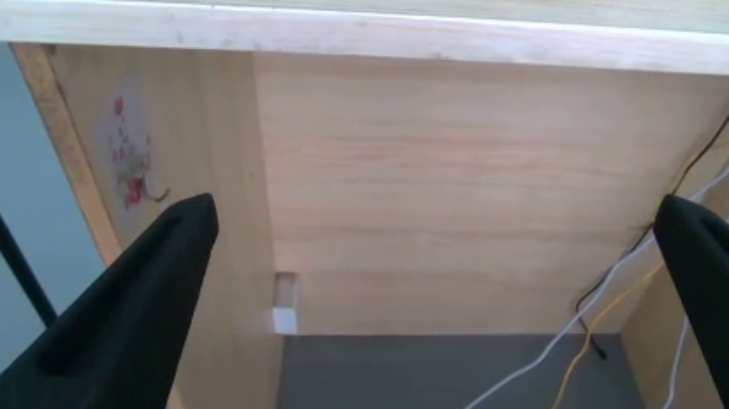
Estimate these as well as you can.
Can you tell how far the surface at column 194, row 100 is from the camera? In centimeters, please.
That's 49.6 centimeters.
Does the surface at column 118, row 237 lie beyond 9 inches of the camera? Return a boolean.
true
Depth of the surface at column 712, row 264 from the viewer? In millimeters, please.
Roughly 108 millimeters from the viewpoint.
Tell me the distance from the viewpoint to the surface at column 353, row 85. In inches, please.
31.9 inches from the camera.
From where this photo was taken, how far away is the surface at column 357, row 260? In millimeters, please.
Roughly 1052 millimeters.
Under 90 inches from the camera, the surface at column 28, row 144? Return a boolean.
true
